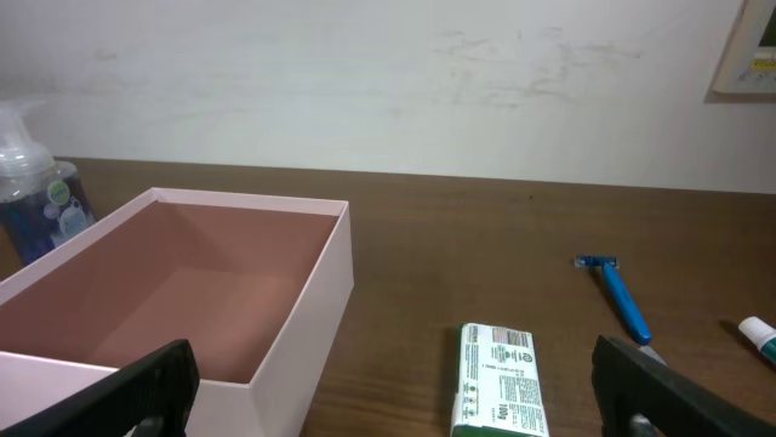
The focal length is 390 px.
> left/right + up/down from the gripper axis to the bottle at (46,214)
Left 0.327 meters; down 0.082 meters
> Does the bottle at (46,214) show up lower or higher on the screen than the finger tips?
Higher
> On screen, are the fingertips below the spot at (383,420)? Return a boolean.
False
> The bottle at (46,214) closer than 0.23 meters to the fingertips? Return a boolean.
False
